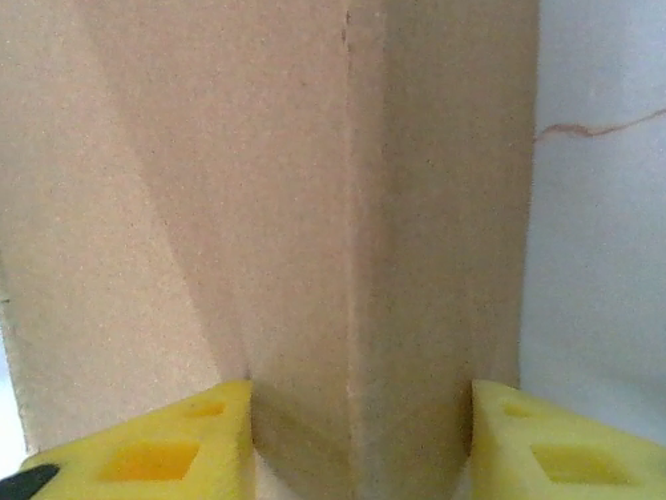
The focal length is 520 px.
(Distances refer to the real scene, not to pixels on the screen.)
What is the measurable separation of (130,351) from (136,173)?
43 millimetres

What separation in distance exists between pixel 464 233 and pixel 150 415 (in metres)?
0.055

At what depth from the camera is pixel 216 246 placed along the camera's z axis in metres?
0.090

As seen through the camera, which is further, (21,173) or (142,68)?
(21,173)

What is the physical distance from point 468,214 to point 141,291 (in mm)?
70

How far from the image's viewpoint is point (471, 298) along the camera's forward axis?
0.286 feet

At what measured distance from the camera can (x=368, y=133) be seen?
0.065 metres

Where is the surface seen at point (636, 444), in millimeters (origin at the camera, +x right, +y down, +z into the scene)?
(41, 26, 69)

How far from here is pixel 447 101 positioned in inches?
2.88

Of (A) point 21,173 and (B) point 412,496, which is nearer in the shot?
(B) point 412,496

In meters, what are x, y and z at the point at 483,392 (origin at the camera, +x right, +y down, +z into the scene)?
(0.025, 0.023, 0.086)

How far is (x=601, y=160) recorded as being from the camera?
8.9 centimetres

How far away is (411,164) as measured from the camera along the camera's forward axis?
2.73 inches

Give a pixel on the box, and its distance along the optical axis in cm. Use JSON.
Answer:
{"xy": [282, 170], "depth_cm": 7.5}

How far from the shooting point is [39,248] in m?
0.144

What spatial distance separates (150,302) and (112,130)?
36 millimetres

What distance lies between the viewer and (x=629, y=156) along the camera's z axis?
85 mm
